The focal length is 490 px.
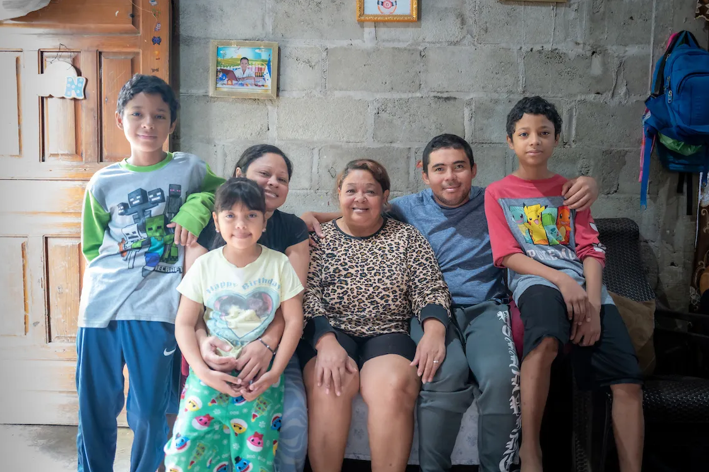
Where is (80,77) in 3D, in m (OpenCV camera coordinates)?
(-1.26, -0.73, 2.24)

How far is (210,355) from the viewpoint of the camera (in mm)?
1437

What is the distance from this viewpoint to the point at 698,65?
219cm

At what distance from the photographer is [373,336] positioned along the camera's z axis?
5.67 ft

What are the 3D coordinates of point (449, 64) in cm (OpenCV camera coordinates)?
(45, -82, 235)

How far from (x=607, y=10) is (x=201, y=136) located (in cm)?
203

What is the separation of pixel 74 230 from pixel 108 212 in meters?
0.86

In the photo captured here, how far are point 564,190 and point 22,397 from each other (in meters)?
2.61

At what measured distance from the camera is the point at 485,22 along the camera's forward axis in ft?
7.63

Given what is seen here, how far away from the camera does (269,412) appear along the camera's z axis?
146cm

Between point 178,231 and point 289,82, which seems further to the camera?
point 289,82

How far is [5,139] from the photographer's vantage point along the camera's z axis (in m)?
2.30

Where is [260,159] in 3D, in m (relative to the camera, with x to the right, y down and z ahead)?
(-0.33, -0.26, 1.70)

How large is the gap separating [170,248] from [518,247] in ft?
3.96

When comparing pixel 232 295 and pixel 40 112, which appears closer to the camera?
pixel 232 295

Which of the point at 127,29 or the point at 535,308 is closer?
the point at 535,308

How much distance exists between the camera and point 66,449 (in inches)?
83.9

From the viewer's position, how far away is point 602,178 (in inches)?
95.1

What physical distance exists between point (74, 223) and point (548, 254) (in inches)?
82.5

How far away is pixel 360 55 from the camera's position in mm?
2343

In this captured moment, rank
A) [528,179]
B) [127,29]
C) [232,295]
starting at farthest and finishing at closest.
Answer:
[127,29] → [528,179] → [232,295]

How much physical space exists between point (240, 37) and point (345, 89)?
558 millimetres

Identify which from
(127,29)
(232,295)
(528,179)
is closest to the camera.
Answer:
(232,295)
